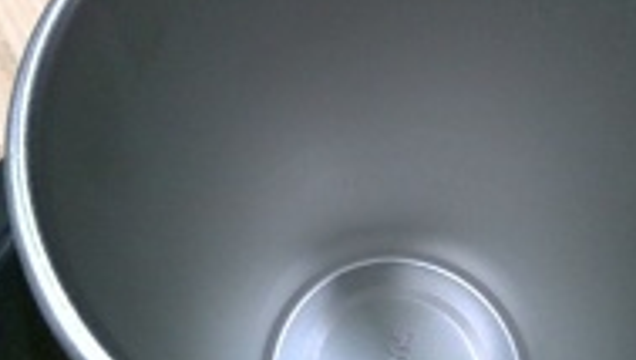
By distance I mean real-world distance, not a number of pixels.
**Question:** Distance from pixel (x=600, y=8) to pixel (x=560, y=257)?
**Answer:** ~3.9 centimetres.

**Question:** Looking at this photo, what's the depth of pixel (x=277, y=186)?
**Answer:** ~11.6 centimetres.

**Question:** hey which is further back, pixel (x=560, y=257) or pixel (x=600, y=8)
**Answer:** Pixel (x=560, y=257).

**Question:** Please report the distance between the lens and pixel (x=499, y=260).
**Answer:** ~12.4 centimetres.

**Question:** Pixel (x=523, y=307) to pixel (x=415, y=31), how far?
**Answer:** ~4.9 centimetres.

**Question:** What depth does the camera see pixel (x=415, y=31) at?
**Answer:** ~10.2 centimetres.

